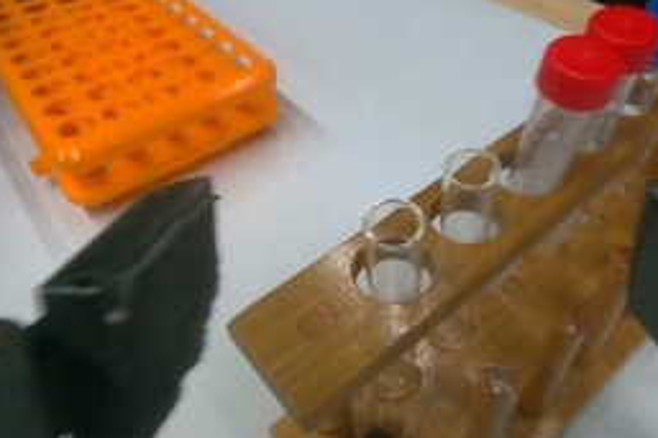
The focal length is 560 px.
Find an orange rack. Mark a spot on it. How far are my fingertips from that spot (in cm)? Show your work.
Where the fingertips would meet: pixel (411, 214), depth: about 11.2 cm
Orange rack: pixel (136, 85), depth: about 30.1 cm
Forward = object depth - fingertip depth = 30.1 - 11.2 = 18.9 cm
Right of the fingertips: about -13.4 cm
Down from the fingertips: about -5.8 cm
Distance = sqrt(forward^2 + right^2 + down^2) = sqrt(18.9^2 + (-13.4)^2 + (-5.8)^2) = 23.9 cm
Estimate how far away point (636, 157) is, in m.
0.196
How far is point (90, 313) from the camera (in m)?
0.062
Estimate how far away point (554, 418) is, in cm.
19.2
